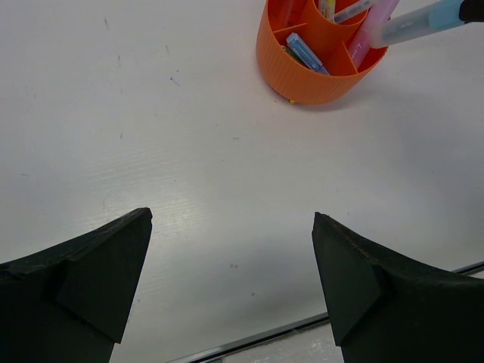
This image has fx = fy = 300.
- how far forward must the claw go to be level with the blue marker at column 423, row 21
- 0.193 meters more.
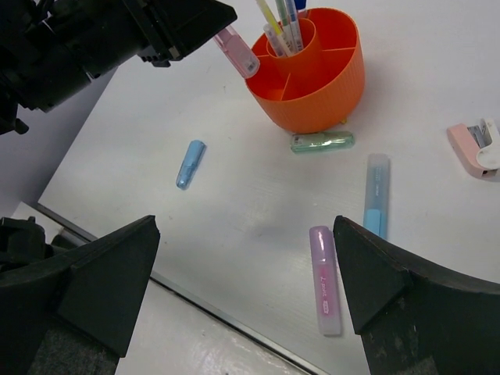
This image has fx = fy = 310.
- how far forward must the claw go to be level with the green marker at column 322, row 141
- 0.231 meters more.
